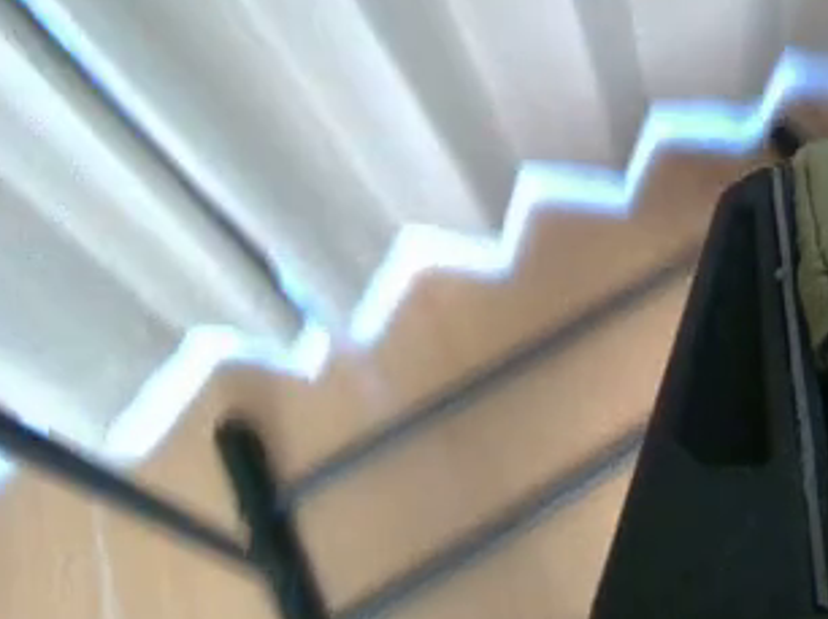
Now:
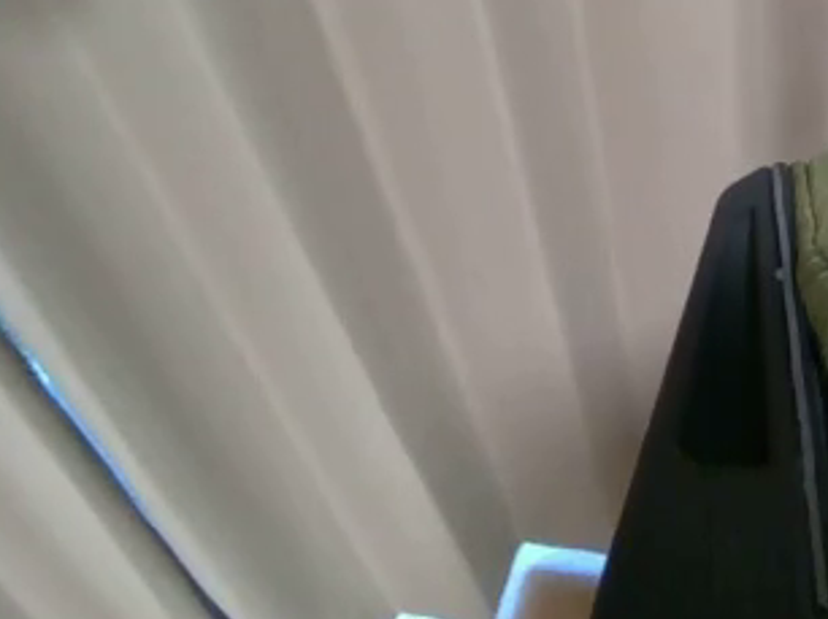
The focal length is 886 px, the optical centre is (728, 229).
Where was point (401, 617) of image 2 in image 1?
[406, 227]
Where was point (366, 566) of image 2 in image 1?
[365, 179]
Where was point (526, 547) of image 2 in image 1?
[528, 164]
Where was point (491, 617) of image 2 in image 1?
[495, 232]
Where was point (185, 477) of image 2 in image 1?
[150, 66]
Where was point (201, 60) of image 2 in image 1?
out of view
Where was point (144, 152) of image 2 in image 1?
out of view
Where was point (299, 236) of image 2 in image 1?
out of view
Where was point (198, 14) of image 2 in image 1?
out of view
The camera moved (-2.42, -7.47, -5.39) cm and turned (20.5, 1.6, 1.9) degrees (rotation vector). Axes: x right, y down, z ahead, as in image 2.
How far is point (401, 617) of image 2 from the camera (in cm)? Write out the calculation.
Same point in image 1: (406, 227)
Lens distortion: small
With the camera's turn undone = (406, 227) rotated by (-20.5, -1.6, -1.9) degrees = (360, 572)
Parallax in y = 572 - 617 = -45 px
Pixels from centre = 572 - 229 = 343 px
Depth = (focal length · move down - pixels from centre · move ahead) / parallax = (886 · (-7.47) - 343 · (-5.39)) / (-45) = (-6618.42 - (-1848.77)) / (-45) = -4769.65 / (-45) = 106.0 cm
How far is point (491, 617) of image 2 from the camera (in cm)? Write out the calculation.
Same point in image 1: (495, 232)
Lens distortion: small
With the camera's turn undone = (495, 232) rotated by (-20.5, -1.6, -1.9) degrees = (456, 574)
Parallax in y = 574 - 617 = -43 px
Pixels from centre = 574 - 229 = 345 px
Depth = (focal length · move down - pixels from centre · move ahead) / parallax = (886 · (-7.47) - 345 · (-5.39)) / (-43) = (-6618.42 - (-1859.55)) / (-43) = -4758.87 / (-43) = 110.7 cm
